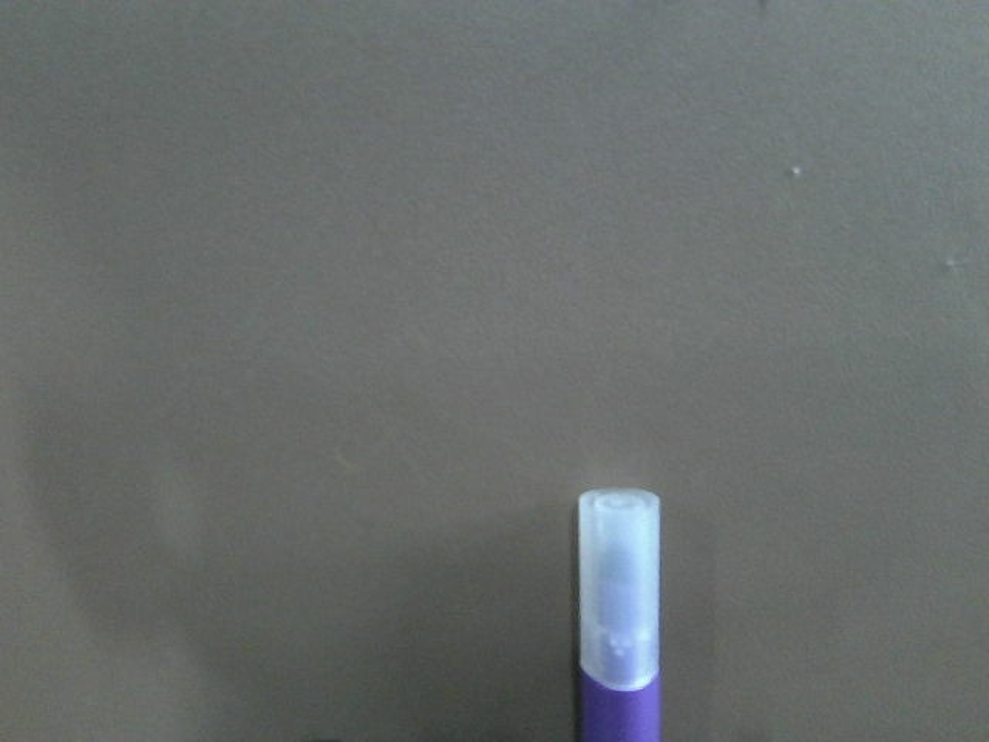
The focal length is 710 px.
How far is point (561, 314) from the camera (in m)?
0.14
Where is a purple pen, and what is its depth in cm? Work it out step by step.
Location: (620, 518)
Endpoints: (580, 615), (659, 615)
Size in the image = 659 - 580 = 79 px
Real size: about 1.5 cm
Distance from the camera = focal length * real size / size in the image = 710 * 1.5 / 79 = 13.5 cm
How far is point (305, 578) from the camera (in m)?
0.15
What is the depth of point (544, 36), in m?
0.13
